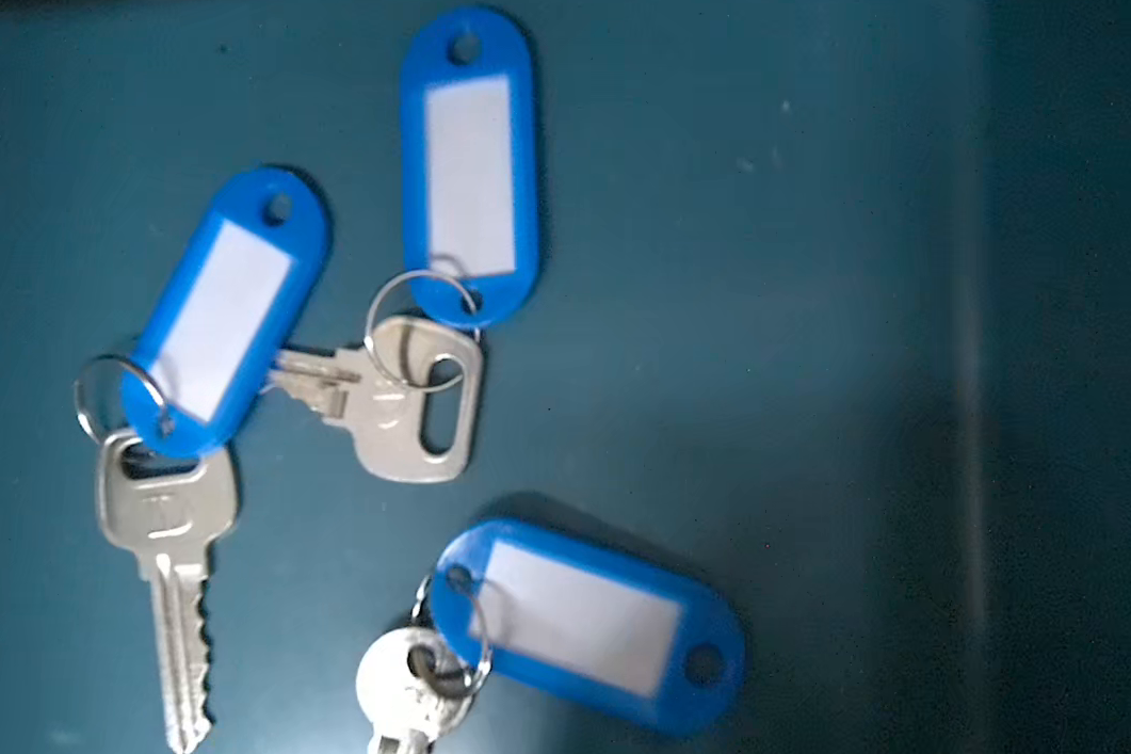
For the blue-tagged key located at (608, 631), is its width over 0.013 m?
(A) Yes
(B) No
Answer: (A) Yes
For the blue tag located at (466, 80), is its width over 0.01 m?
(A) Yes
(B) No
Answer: (A) Yes
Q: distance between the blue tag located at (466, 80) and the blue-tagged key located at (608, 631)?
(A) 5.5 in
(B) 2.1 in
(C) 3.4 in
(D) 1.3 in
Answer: (C) 3.4 in
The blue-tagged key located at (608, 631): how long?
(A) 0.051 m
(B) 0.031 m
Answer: (A) 0.051 m
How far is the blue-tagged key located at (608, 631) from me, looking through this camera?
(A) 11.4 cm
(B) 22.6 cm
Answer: (A) 11.4 cm
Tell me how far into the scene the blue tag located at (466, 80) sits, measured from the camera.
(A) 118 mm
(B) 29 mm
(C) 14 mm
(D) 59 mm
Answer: (A) 118 mm
